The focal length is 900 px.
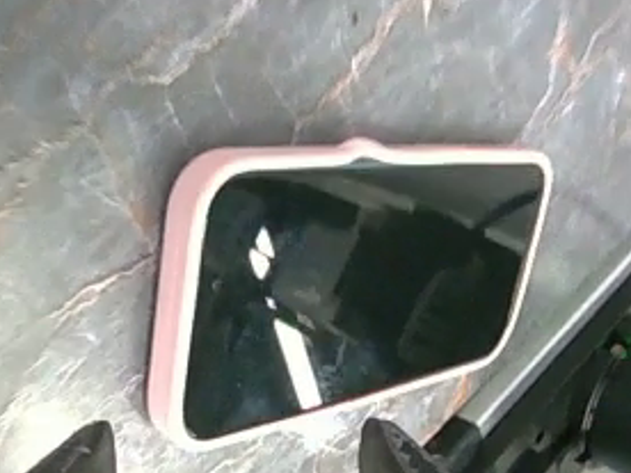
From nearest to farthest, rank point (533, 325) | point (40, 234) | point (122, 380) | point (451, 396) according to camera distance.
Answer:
point (40, 234) → point (122, 380) → point (451, 396) → point (533, 325)

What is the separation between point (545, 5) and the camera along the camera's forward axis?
0.295 metres

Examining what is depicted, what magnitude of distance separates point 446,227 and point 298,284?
0.061 meters

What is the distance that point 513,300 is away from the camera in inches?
12.38

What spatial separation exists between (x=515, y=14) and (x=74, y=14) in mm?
154

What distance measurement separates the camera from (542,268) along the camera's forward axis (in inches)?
13.69

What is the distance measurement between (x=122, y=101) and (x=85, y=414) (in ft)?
0.240

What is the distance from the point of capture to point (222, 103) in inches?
8.28

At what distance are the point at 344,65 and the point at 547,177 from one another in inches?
3.88

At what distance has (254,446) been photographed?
0.836ft

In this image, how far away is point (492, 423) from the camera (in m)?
0.353

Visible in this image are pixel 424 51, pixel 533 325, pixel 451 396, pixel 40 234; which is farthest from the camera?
pixel 533 325

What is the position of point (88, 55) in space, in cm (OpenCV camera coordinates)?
(-4.6, -3.6, 18.1)

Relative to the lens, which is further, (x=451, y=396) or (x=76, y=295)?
(x=451, y=396)

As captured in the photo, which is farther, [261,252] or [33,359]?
[261,252]

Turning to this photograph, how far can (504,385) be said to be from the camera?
13.96 inches

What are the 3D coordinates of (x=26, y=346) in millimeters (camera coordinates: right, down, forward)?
(-62, 24, 188)

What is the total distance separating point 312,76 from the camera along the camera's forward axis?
229mm

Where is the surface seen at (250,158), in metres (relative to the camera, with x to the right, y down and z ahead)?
(-0.015, -0.017, 0.205)

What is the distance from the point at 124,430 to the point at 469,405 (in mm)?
168

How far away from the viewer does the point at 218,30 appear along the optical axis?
0.204 meters

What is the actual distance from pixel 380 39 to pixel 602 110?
13.3 centimetres

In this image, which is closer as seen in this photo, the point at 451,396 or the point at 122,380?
the point at 122,380
